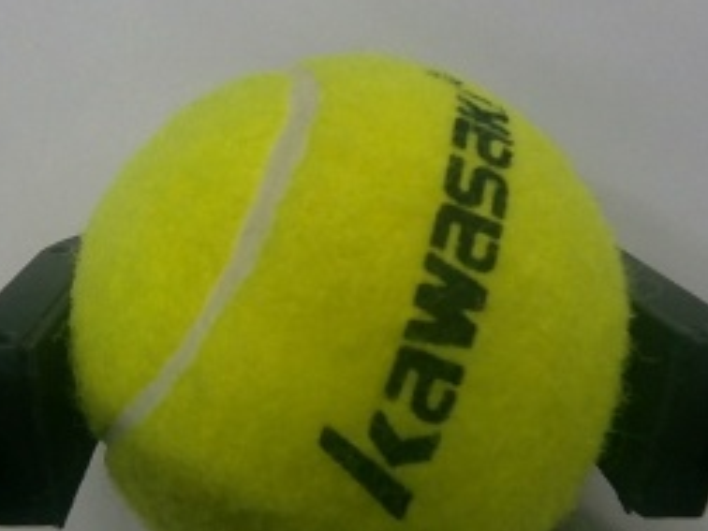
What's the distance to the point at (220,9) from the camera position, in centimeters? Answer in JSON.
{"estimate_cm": 14.3}

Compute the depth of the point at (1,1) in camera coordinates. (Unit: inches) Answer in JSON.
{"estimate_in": 5.8}

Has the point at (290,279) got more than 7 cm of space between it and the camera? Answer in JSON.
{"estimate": false}

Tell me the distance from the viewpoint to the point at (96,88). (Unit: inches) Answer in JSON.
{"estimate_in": 5.3}

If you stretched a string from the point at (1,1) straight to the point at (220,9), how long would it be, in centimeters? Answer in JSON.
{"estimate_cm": 5.9}

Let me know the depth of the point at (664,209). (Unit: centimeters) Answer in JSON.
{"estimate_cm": 12.1}

